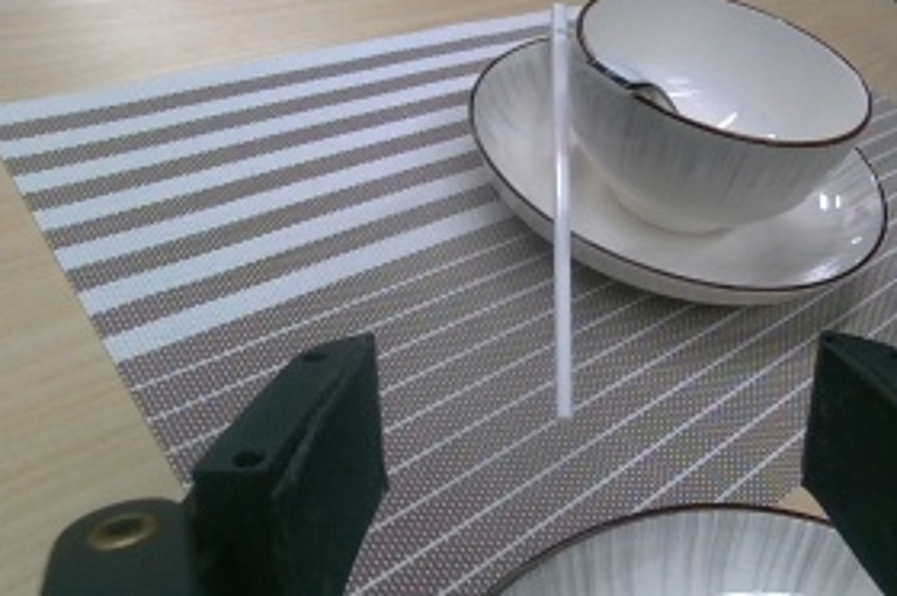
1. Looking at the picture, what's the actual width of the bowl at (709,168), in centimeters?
My estimate is 10.7 centimeters.
